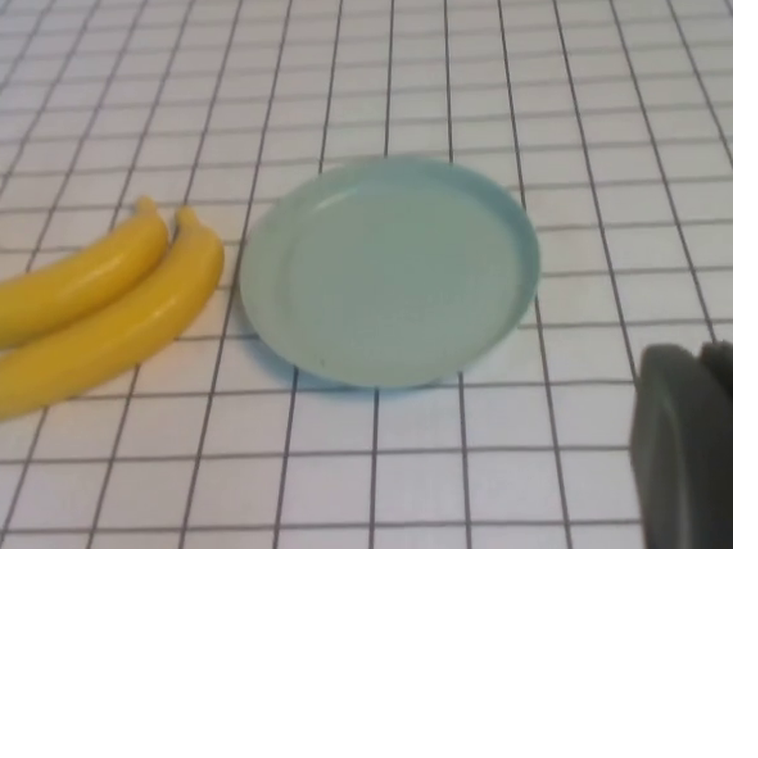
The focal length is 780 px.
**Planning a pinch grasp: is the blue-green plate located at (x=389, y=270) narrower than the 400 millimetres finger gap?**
Yes.

